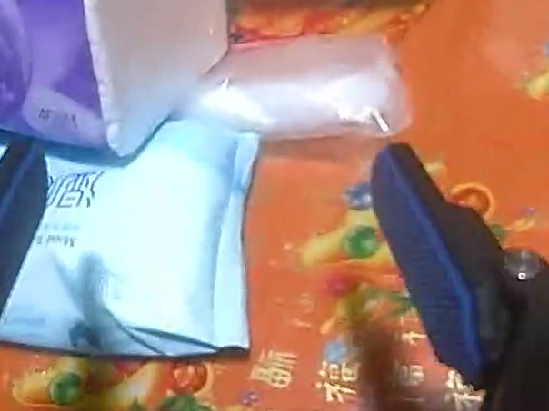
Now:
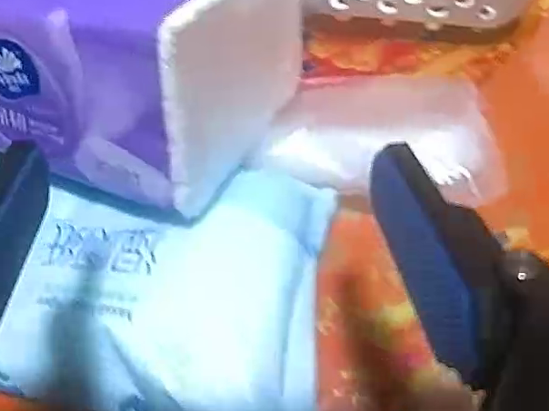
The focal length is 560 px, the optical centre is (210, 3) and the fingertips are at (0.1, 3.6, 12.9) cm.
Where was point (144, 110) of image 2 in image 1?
[76, 56]
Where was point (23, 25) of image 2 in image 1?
out of view
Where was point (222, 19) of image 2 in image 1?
out of view
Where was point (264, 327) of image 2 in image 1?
[194, 253]
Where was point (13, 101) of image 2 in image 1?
out of view
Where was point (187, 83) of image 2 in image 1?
[111, 30]
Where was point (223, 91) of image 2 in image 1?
[146, 40]
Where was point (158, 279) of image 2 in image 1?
[97, 211]
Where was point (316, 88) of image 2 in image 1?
[242, 52]
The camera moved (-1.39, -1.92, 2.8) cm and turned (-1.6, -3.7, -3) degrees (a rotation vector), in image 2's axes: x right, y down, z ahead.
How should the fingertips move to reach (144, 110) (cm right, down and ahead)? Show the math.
Same point in image 1: (76, 56)
Lens distortion: small
With the camera's turn undone = (76, 56) rotated by (1.6, 3.7, 3) degrees = (112, 34)
Parallax in y = 34 - 110 = -76 px
Pixels from centre = 34 - 3 = 31 px
Depth = (focal length * move down - pixels from centre * move ahead) / parallax = (560 * (-1.92) - 31 * 2.8) / (-76) = (-1075.2 - 86.8) / (-76) = -1162 / (-76) = 15.3 cm
Right of the camera = (x - centre x) * depth / focal length = (144 - 210) * 15.3 / 560 = -1.8 cm
Down from the camera = (y - centre y) * depth / focal length = (110 - 3) * 15.3 / 560 = 2.9 cm
From the fingertips = (right, down, depth) - fingertips = (-1.8, 2.9, 15.3) - (0.1, 3.6, 12.9) = (-1.9, -0.7, 2.4) cm
Between the fingers? no
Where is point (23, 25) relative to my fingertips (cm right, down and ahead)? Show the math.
Same point in image 1: out of view, so can't triangulate
Estimated depth ≈ 16.4 cm
Right of the camera ≈ -5.7 cm
Down from the camera ≈ 0.7 cm
From the fingertips = (right, down, depth) - fingertips = (-5.7, 0.7, 16.4) - (0.1, 3.6, 12.9) = (-5.8, -2.9, 3.5) cm
Between the fingers? no
